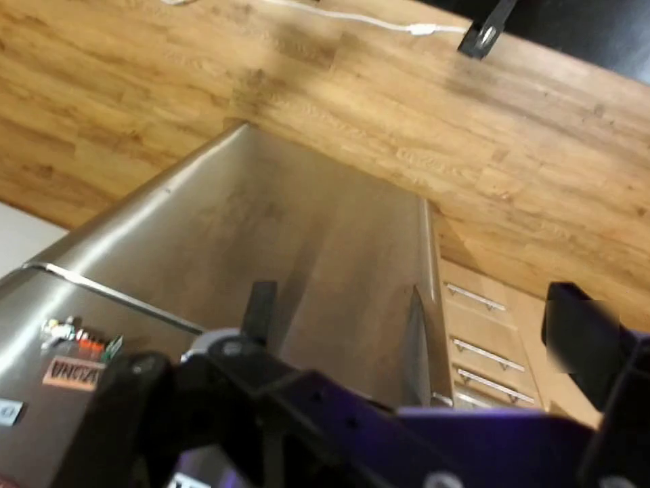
distance the wooden floor at (556, 156) and the surface at (288, 133)
Round it. Spell it out.
Eighty-three centimetres

Does the surface at (394, 251) appear closer to the camera than the wooden floor at (556, 156) in this picture?
Yes

What distance separates the surface at (323, 362) from the camera? Round it. Spell it out.
Seventy-eight centimetres

How far from the camera would you say the surface at (5, 247) is? Round it. Spell it out.
One hundred sixty-nine centimetres

